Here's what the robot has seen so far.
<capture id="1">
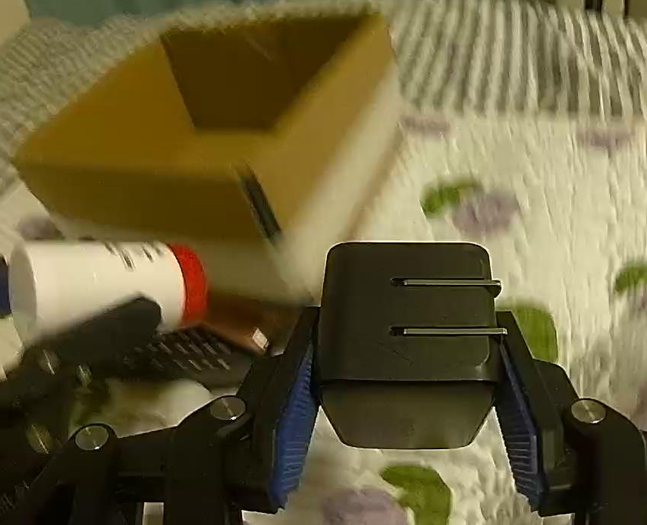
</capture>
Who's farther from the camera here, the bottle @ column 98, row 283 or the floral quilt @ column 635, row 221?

floral quilt

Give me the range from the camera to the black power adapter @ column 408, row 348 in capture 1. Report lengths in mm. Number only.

98

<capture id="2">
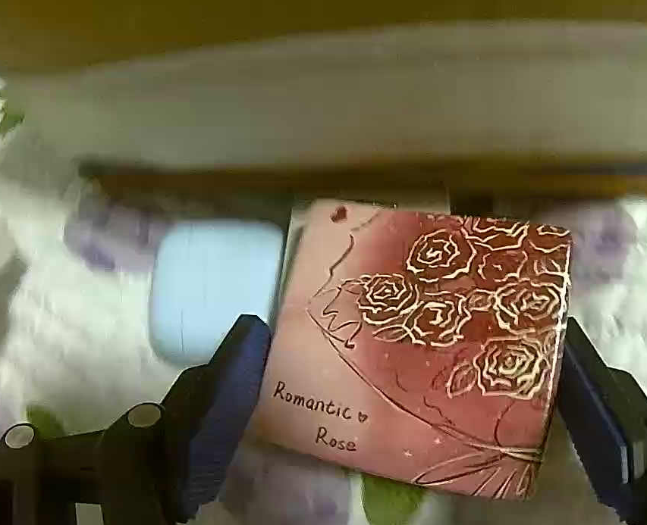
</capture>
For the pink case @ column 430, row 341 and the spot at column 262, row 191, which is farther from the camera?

spot at column 262, row 191

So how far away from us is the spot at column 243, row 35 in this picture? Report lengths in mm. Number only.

83

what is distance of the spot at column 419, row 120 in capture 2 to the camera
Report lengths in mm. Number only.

99

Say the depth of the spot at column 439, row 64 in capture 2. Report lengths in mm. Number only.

82

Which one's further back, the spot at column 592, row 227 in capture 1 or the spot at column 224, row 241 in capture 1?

spot at column 592, row 227 in capture 1

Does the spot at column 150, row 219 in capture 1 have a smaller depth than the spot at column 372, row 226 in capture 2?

no

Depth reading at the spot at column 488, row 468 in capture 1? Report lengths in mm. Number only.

214

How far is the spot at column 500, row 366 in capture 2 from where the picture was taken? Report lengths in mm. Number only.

92

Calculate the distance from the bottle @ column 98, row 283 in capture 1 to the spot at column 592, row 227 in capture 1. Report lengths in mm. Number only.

288

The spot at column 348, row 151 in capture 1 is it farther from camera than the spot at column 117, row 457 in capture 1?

yes

